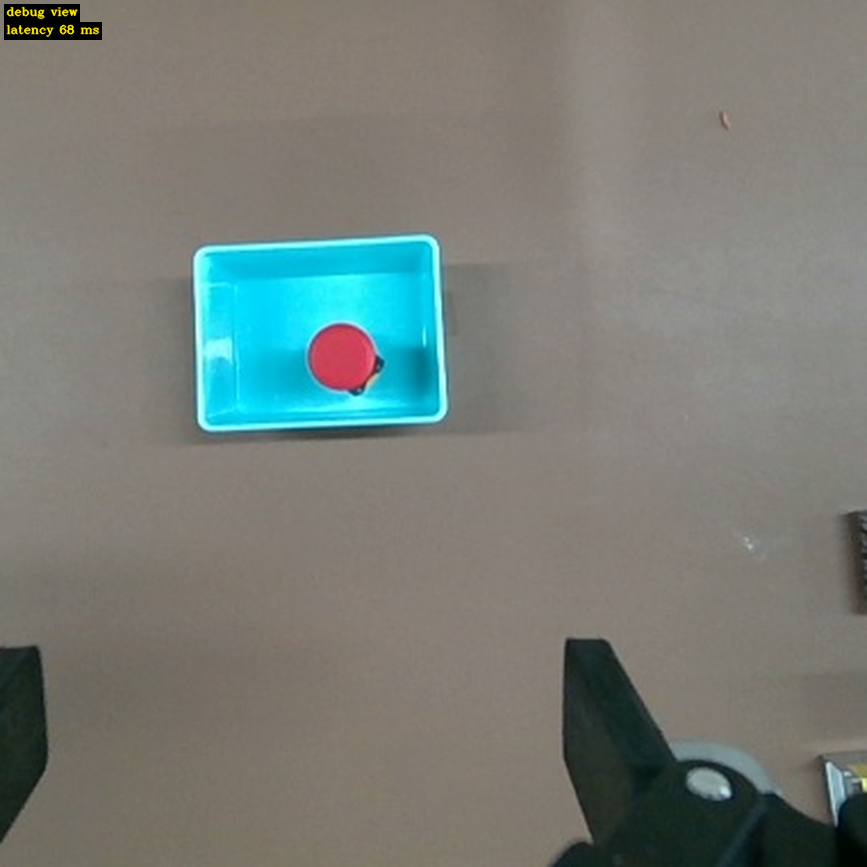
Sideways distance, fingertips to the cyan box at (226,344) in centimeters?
left by 8
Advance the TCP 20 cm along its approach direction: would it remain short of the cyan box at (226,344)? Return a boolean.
True
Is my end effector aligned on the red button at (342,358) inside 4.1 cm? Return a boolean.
True
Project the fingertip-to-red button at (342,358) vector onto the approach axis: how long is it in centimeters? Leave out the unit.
34
